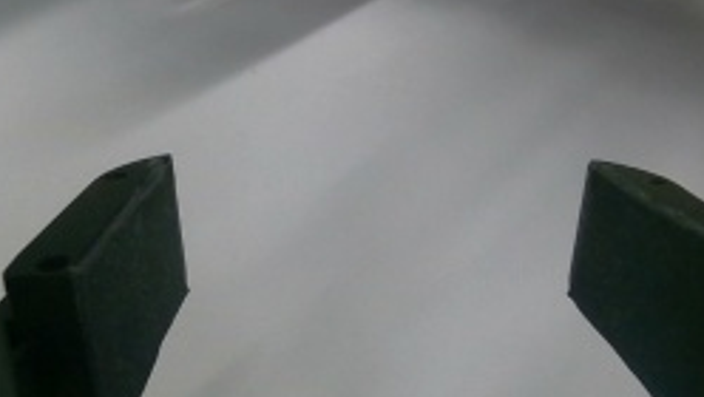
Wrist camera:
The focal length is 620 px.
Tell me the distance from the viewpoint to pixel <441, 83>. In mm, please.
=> 215mm
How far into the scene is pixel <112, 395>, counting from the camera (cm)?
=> 7.7cm
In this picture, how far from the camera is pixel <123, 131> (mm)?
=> 178mm
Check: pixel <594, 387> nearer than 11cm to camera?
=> no
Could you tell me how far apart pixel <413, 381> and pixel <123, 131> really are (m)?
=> 0.108m
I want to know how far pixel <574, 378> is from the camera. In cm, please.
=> 17.1cm
